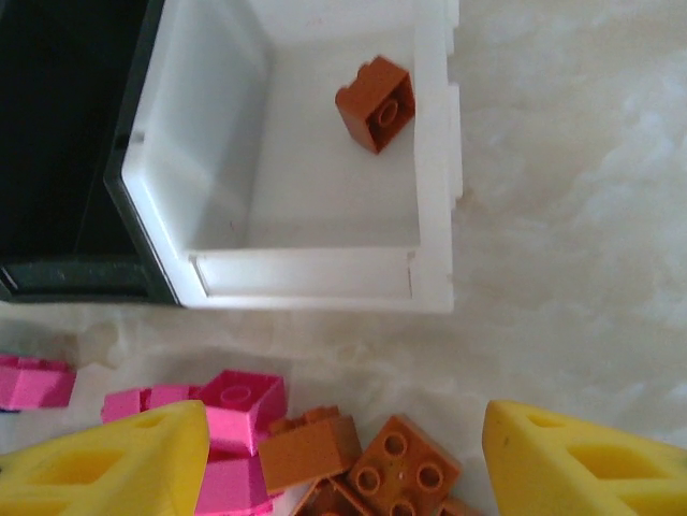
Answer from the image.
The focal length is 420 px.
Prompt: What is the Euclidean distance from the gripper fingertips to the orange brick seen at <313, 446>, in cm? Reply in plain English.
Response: The separation between the fingertips and the orange brick seen at <313, 446> measures 7.2 cm.

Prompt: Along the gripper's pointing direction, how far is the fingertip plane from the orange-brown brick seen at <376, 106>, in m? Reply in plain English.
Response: The along-axis distance from the fingertips to the orange-brown brick seen at <376, 106> works out to 0.133 m.

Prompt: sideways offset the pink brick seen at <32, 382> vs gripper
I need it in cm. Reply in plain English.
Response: Measured sideways from the fingers, the position of the pink brick seen at <32, 382> is 16.0 cm to the left.

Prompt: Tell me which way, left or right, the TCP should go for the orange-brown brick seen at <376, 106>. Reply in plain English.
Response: With respect to the fingers, the orange-brown brick seen at <376, 106> is located on the right.

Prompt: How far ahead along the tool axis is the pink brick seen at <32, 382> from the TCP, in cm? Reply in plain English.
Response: Looking down the gripper's axis, the fingertips are behind the pink brick seen at <32, 382> by 9.9 cm.

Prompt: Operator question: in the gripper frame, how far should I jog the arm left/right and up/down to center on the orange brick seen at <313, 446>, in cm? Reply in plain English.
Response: In the gripper's own frame, pointing the fingers straight at the orange brick seen at <313, 446> calls for a shift of 1.2 cm to the left and 5.7 cm down.

